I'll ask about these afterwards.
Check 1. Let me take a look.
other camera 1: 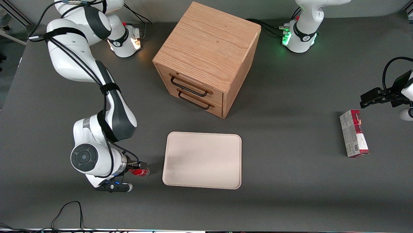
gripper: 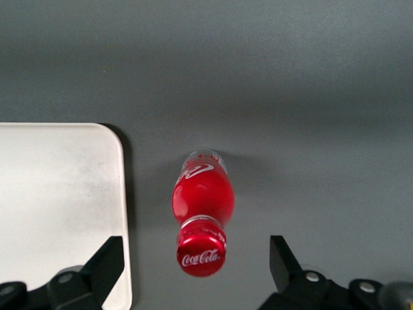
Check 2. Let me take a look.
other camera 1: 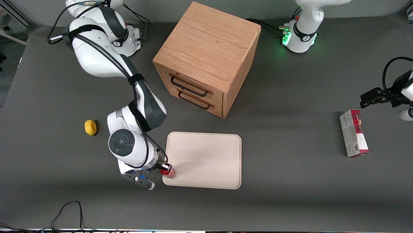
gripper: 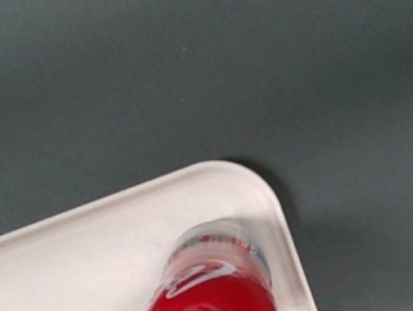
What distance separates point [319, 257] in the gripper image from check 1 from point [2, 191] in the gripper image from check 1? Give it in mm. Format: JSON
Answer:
{"value_mm": 410}
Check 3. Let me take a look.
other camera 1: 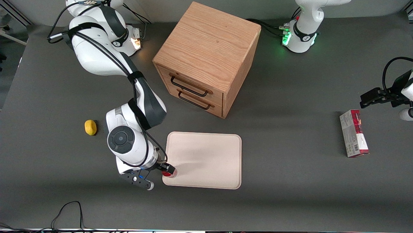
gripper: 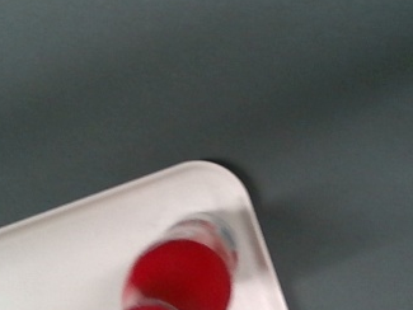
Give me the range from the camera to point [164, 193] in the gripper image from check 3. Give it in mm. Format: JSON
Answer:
{"value_mm": 325}
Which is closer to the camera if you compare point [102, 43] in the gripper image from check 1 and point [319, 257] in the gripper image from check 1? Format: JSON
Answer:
{"value": "point [102, 43] in the gripper image from check 1"}
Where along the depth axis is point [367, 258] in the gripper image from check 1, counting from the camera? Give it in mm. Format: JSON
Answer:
{"value_mm": 337}
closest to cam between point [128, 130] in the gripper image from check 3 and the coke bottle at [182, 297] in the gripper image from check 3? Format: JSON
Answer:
{"value": "coke bottle at [182, 297] in the gripper image from check 3"}
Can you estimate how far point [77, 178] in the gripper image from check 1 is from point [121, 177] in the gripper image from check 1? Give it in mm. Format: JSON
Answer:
{"value_mm": 54}
